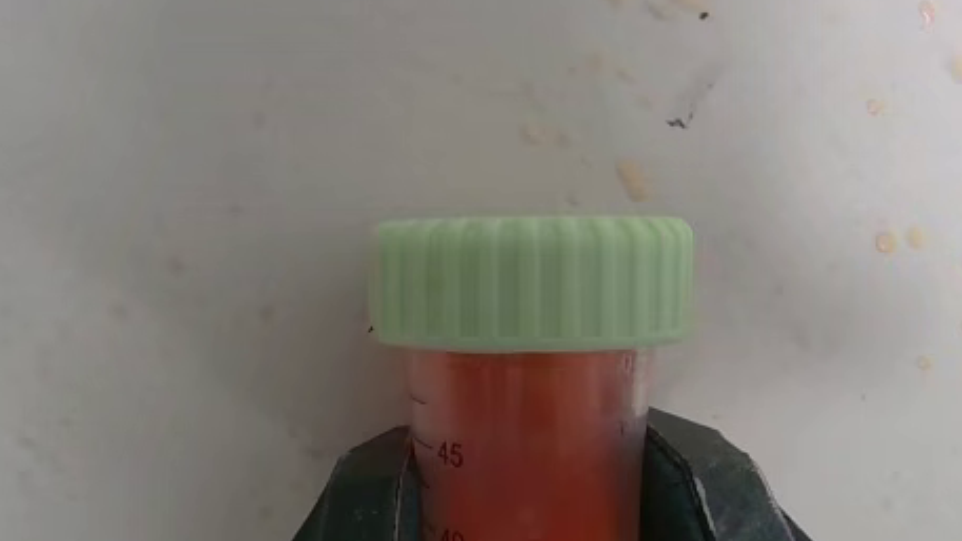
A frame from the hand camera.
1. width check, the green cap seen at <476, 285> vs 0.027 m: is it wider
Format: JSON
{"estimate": false}
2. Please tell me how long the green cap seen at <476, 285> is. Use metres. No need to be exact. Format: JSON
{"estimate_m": 0.03}
